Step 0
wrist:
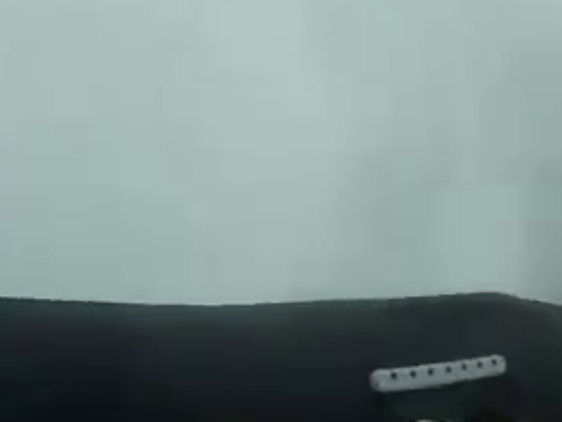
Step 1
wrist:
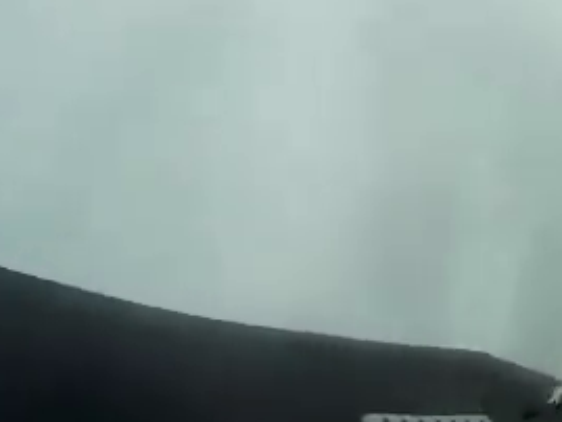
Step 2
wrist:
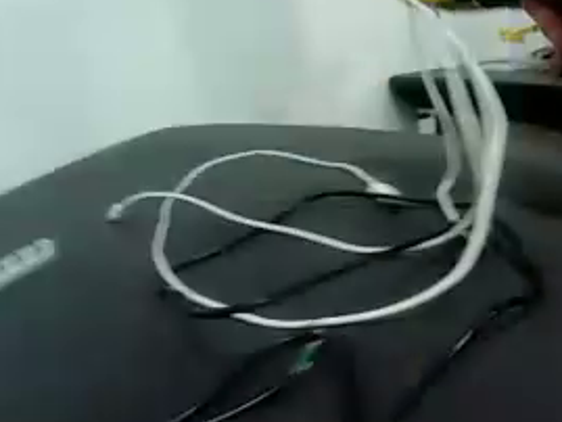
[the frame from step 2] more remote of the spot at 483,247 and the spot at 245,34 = The spot at 245,34
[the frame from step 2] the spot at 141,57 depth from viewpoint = 66.6 cm
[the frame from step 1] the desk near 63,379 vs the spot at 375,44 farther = The spot at 375,44
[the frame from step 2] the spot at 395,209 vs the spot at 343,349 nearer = The spot at 343,349
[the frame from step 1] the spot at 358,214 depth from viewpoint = 64.7 cm
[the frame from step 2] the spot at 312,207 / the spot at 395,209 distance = 5.7 cm
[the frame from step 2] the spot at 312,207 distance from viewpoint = 30.2 cm
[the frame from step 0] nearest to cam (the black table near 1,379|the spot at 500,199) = The black table near 1,379
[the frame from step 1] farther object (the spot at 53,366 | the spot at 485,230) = The spot at 485,230
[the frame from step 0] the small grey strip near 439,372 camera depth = 30.1 cm
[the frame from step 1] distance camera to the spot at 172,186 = 56.6 cm
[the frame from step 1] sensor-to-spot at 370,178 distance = 65.0 cm
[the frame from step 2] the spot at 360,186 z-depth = 32.7 cm
